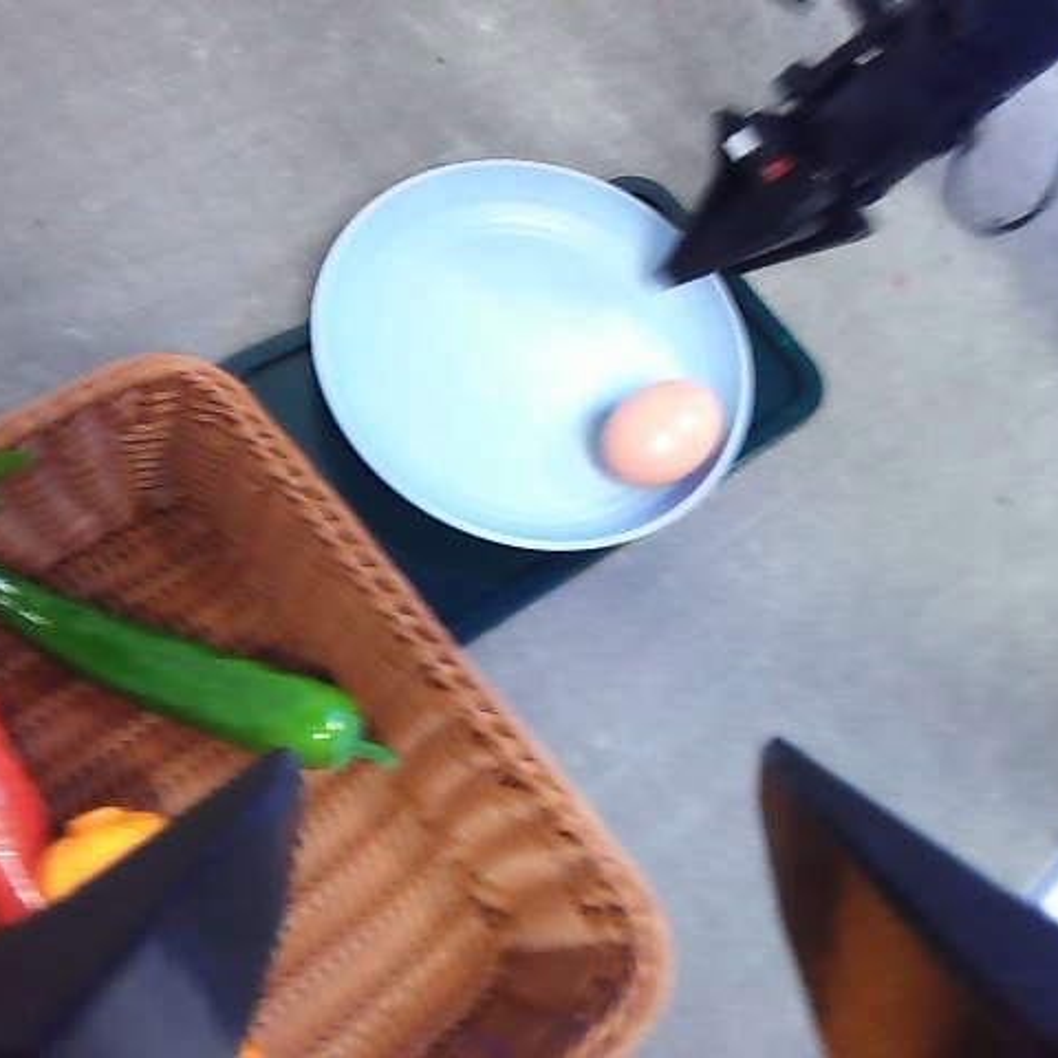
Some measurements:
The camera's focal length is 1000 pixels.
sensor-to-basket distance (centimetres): 35.5
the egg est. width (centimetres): 6.1
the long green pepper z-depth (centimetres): 35.9
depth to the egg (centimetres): 44.5
